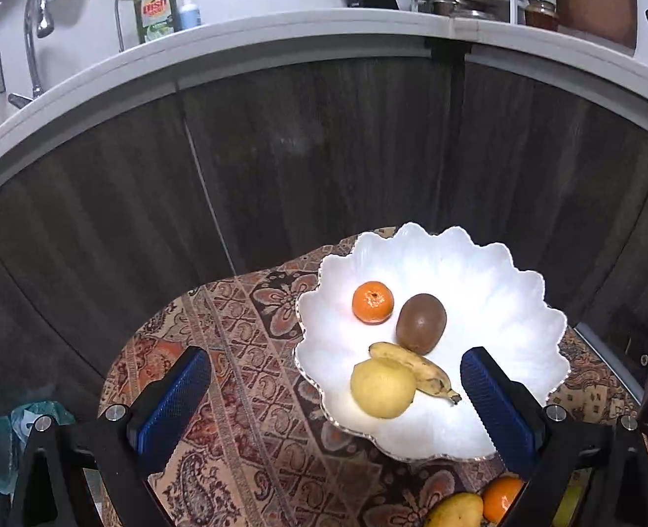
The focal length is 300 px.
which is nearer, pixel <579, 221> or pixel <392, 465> pixel <392, 465>
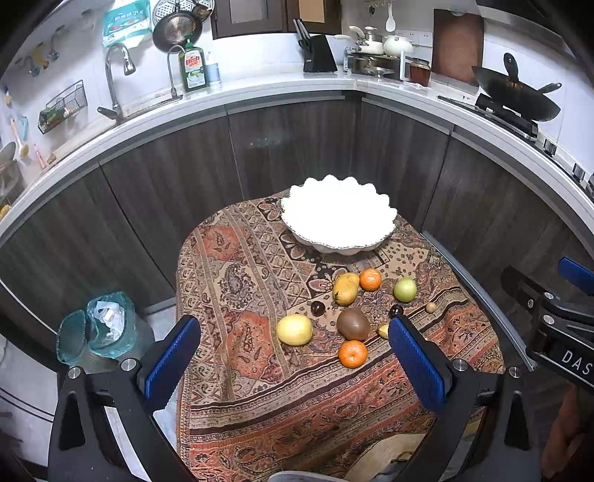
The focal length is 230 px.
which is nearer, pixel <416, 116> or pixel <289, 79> pixel <416, 116>
